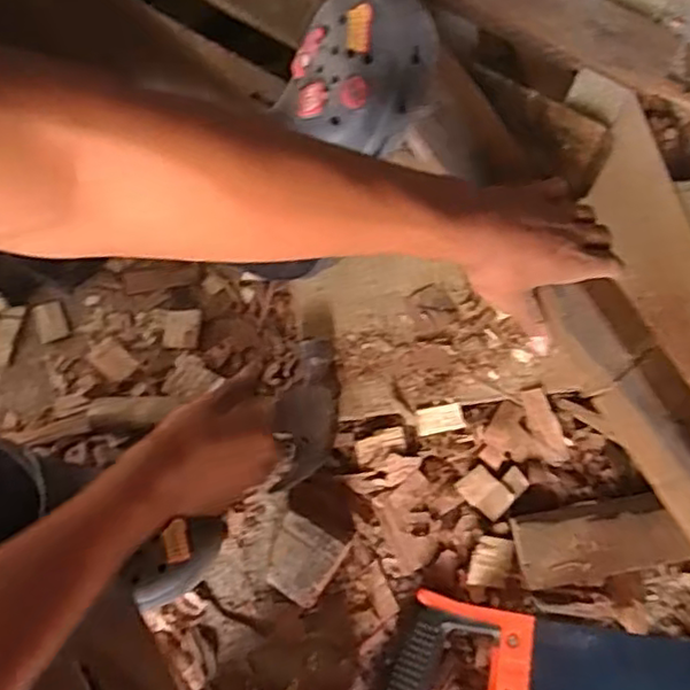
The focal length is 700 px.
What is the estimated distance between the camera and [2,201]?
0.840 feet

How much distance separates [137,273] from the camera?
69.7cm

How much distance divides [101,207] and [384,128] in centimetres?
27.1

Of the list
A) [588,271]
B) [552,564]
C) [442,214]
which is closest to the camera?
[442,214]

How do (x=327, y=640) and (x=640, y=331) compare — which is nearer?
(x=640, y=331)

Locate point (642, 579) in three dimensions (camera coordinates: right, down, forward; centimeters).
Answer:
(26.0, 20.2, 60.4)

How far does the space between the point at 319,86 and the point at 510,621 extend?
0.436m

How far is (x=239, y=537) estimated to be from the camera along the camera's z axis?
2.125 feet

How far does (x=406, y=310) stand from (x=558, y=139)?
20.2cm

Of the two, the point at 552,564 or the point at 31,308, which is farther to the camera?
the point at 31,308

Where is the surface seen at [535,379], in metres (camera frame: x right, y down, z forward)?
(0.171, 0.030, 0.613)

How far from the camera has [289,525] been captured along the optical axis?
0.605 m

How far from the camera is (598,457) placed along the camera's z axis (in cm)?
61.0

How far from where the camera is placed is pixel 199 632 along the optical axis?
24.97 inches

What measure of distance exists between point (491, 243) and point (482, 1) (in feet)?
0.905

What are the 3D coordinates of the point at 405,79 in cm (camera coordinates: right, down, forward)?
(4.4, -18.9, 47.8)

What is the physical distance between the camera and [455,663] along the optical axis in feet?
1.990

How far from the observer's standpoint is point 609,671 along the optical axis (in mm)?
522

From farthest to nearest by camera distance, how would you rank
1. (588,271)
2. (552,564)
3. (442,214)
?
(552,564)
(588,271)
(442,214)

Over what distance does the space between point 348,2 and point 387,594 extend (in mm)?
476

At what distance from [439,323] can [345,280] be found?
95 millimetres

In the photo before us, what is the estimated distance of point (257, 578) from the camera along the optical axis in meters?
0.639

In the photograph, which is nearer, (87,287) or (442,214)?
(442,214)
